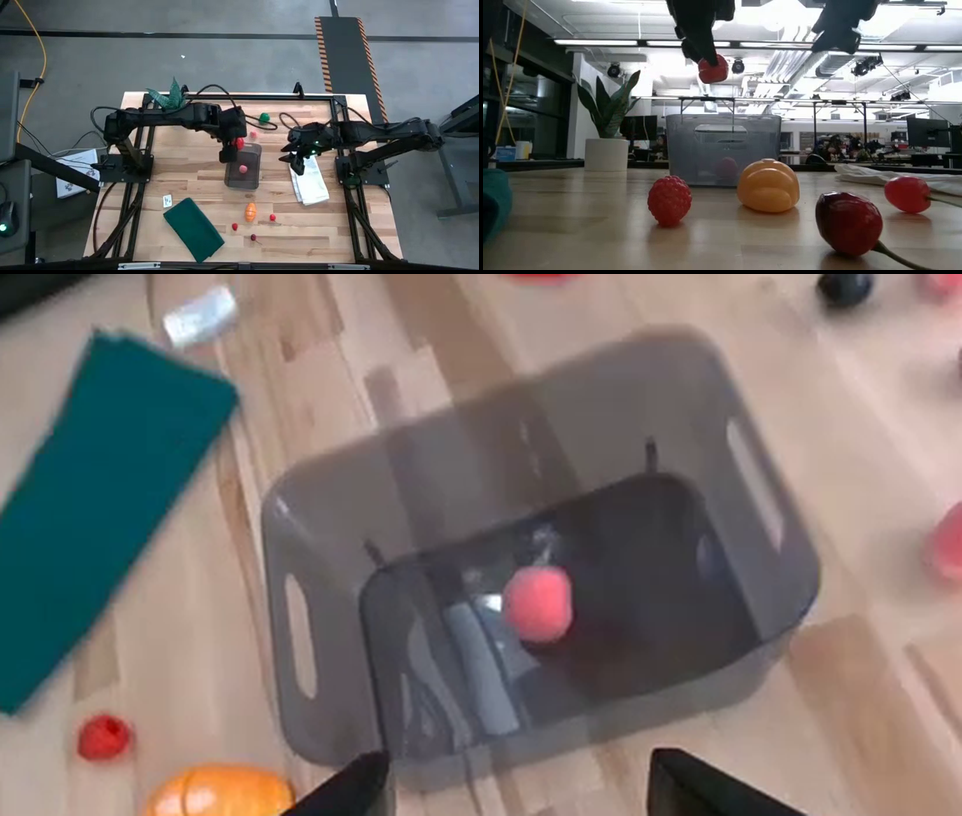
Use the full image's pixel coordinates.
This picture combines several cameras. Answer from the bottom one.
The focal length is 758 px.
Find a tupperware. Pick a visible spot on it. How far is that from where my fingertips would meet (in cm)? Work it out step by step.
Where the fingertips would meet: at (533, 782), depth ≈ 10.9 cm
Tupperware: at (513, 581), depth ≈ 34.1 cm
Forward = object depth - fingertip depth = 34.1 - 10.9 = 23.2 cm
Right of the fingertips ≈ 1.4 cm
Down from the fingertips ≈ -5.1 cm
Total distance = √(forward² + right² + down²) = √(23.2² + 1.4² + (-5.1)²) = 23.8 cm
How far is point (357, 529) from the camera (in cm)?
36.5
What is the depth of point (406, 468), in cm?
34.1
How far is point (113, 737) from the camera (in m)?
0.383
